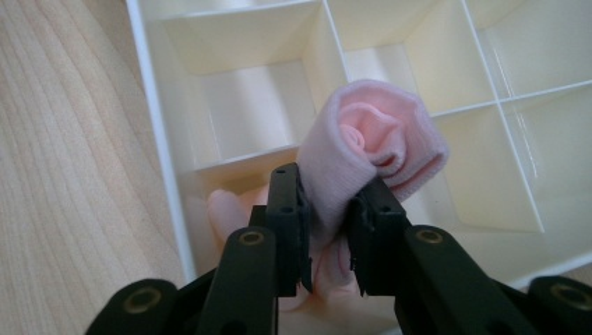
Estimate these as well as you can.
Depth comparison between the surface at (517,49) and the surface at (105,201): which is farther? The surface at (517,49)
Tell me the distance from the camera to the surface at (556,207). I need it in mm. Roughly is fine. Around 150 millimetres
Is the surface at (115,194) out past 96 millimetres from the camera? Yep
In the actual world, the surface at (16,261) is how far from the surface at (556,207)? I need it in mm. Roughly is fine. Around 255 millimetres
How far away from the viewer does the surface at (288,46) sit? I need it in mm. Roughly is fine. Around 150 millimetres
I'd like the distance from the camera to the surface at (16,261). I need it in mm. Roughly is fine. Around 134 millimetres
How far does the surface at (53,300) lie from the point of view of this shot? I need it in mm. Roughly is fine. Around 134 millimetres
If I drew a straight line from the surface at (53,300) to the surface at (105,201), how long would it be? I need it in mm. Roughly is fine. Around 47 millimetres
